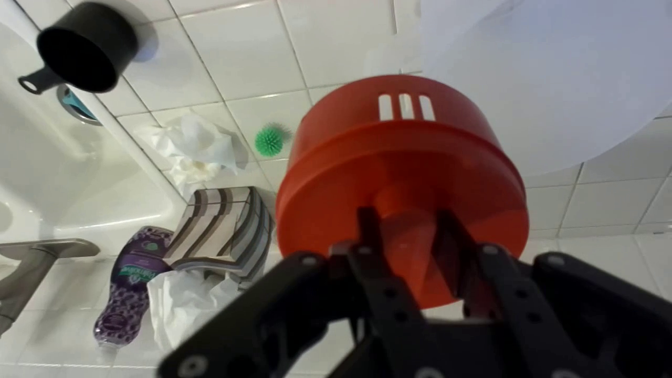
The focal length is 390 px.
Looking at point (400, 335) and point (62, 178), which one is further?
point (62, 178)

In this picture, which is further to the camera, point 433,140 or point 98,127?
point 98,127

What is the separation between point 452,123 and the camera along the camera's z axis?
158 millimetres

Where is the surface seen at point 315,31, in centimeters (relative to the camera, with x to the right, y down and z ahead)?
(-2.4, -16.8, 41.0)

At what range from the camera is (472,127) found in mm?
162

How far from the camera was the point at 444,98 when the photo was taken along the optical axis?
17.3 centimetres

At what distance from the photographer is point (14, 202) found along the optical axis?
2.550ft

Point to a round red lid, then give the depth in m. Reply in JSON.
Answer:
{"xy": [341, 210], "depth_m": 0.164}

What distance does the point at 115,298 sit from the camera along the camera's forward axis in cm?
66.0

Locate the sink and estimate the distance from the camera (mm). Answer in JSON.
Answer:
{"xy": [63, 147], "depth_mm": 872}

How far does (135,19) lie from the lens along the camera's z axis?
0.420 meters

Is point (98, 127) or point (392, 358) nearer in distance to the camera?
point (392, 358)

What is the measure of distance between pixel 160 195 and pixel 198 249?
244 mm

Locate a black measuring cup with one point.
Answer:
(86, 47)

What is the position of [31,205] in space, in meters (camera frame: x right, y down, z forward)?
(-0.625, 0.033, 0.788)

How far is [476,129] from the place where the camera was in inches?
6.40

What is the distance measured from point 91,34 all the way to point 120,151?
0.571 metres

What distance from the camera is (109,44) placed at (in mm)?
392

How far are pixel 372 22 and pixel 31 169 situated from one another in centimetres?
79.6

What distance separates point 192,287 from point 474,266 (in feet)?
1.691
